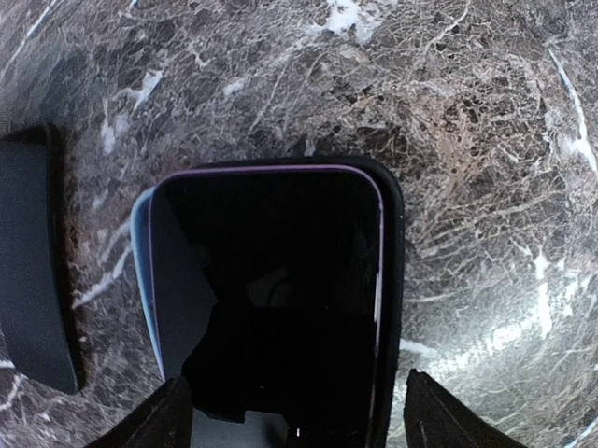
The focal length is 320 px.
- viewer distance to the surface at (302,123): 11.5 cm.
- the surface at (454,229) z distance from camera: 10.9 cm.
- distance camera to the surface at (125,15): 12.4 cm.
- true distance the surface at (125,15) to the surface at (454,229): 18.1 cm.
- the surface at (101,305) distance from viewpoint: 13.1 cm.
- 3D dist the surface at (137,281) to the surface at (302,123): 9.5 cm.
